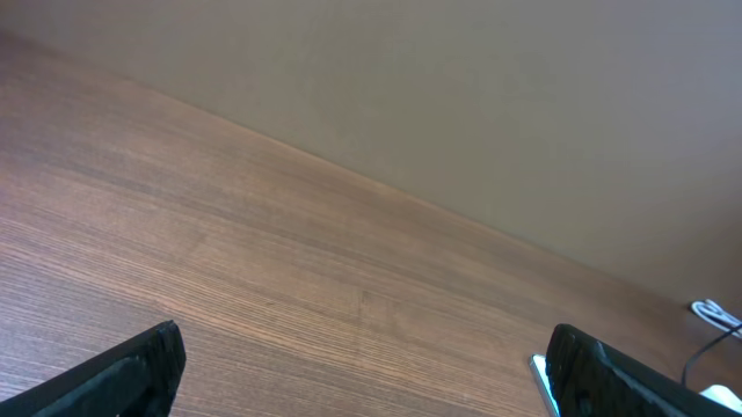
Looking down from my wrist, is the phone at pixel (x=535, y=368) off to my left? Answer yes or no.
no
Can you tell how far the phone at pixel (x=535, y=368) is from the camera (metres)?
0.395 metres
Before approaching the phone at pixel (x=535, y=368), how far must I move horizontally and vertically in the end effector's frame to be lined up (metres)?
right by 0.174 metres, then down by 0.253 metres
